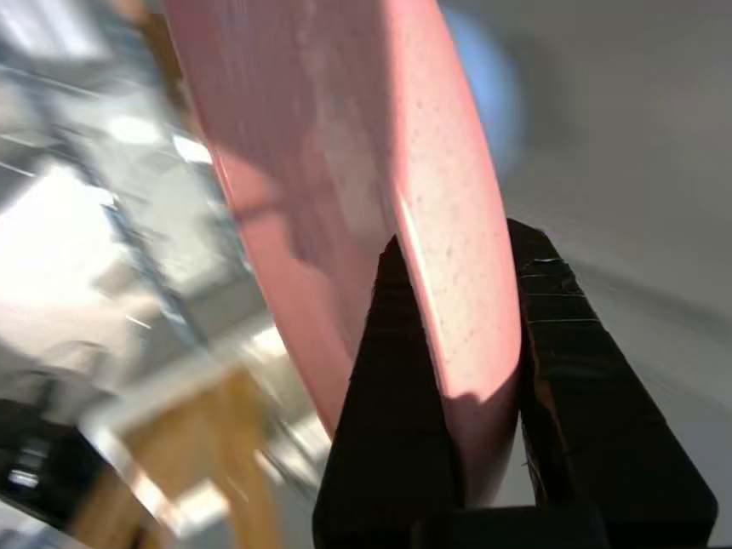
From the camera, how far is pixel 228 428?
0.258m

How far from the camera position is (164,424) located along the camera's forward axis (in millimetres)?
254

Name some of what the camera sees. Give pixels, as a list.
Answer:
- pink plate (340, 173)

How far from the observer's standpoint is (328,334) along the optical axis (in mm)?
214

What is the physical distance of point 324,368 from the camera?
220 mm

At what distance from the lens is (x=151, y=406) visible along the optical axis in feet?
0.829

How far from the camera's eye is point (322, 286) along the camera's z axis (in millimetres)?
209
